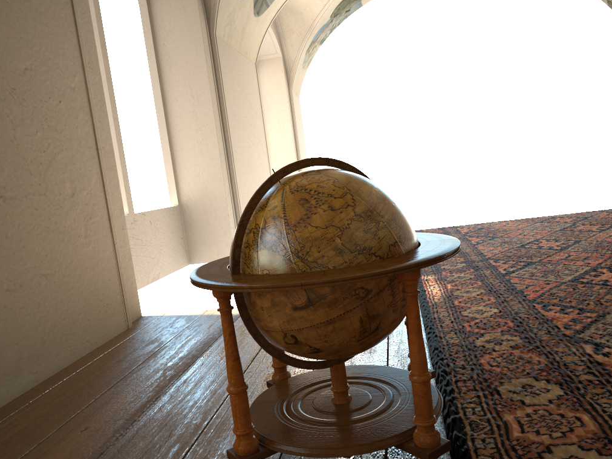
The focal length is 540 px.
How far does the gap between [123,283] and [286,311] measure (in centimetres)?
401

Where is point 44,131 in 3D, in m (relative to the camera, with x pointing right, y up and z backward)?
(-2.29, 0.86, -4.72)

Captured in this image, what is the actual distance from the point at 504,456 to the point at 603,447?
1.40ft

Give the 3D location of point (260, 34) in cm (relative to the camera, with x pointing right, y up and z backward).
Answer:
(-108, 461, -1277)

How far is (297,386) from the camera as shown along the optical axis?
2902 mm

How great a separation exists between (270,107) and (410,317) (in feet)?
52.4

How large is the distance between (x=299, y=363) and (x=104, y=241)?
3638 millimetres

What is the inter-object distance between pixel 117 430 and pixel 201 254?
22.9ft

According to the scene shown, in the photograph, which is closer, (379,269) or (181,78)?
(379,269)

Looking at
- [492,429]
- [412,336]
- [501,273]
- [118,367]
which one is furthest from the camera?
[501,273]

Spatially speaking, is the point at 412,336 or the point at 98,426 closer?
the point at 412,336

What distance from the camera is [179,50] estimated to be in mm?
9708

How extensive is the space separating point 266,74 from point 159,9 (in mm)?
7873

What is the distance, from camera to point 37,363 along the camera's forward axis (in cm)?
428

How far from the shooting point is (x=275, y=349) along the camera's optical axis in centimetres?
242

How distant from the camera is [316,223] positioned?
7.16 ft

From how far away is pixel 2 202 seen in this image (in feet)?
13.5

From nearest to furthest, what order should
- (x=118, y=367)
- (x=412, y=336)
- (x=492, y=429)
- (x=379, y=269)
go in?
(x=379, y=269) < (x=412, y=336) < (x=492, y=429) < (x=118, y=367)

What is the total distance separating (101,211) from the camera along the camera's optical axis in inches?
215

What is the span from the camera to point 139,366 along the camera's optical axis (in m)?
4.36

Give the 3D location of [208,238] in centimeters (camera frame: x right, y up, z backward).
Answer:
(-183, -17, -1004)

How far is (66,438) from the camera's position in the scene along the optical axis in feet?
10.4

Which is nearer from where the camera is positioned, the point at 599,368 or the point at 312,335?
the point at 312,335
